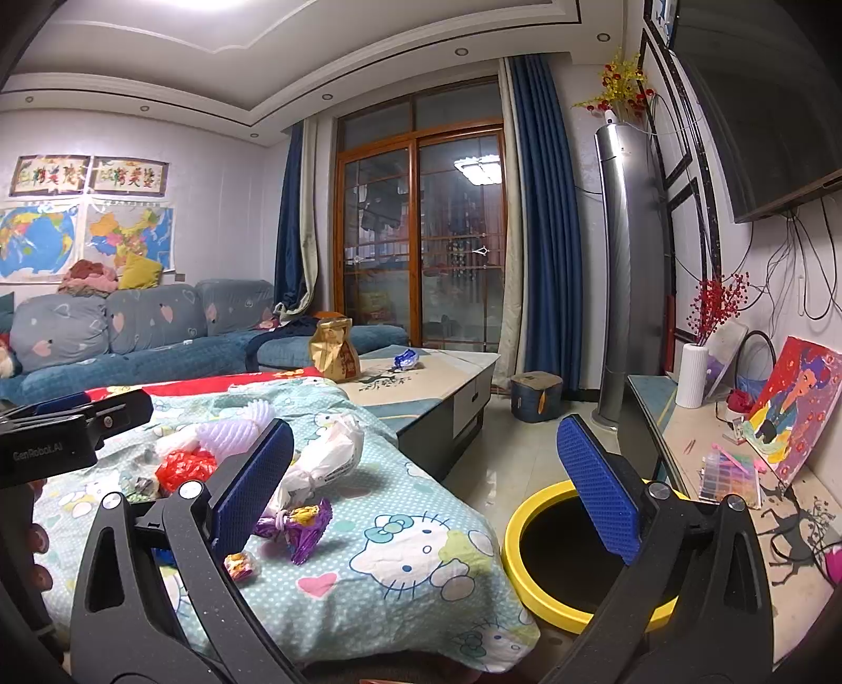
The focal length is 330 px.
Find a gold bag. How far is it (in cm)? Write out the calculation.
Pixel: (334, 357)
Edge pixels: (310, 355), (353, 346)
Size in pixels = √((353 - 310)² + (355 - 346)²) = 44 px
True size ≈ 17.8 cm
Distance from the camera = focal length × true size / size in pixels = 330 × 17.8 / 44 = 133.5 cm
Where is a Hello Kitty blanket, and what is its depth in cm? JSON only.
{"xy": [404, 571], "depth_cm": 20.9}
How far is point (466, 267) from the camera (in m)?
2.62
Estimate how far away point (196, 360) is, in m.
1.82
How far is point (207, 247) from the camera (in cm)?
276.7
